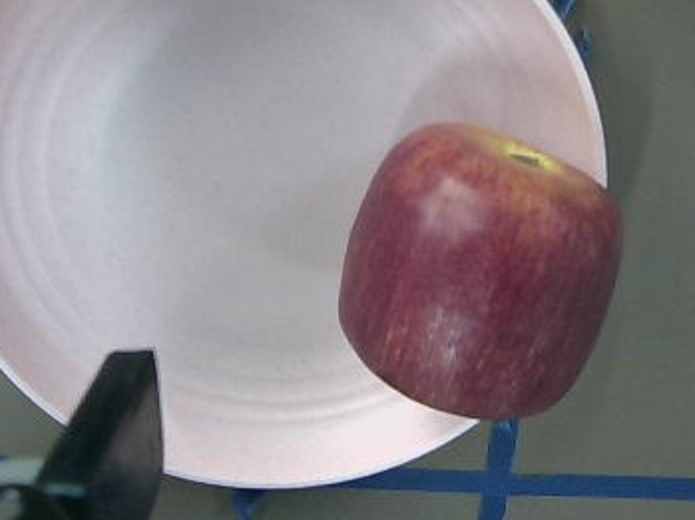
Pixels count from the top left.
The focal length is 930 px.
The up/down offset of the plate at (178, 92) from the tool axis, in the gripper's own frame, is 0.029 metres up.
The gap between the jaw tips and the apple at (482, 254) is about 0.074 metres.
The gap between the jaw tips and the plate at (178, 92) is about 0.157 metres.
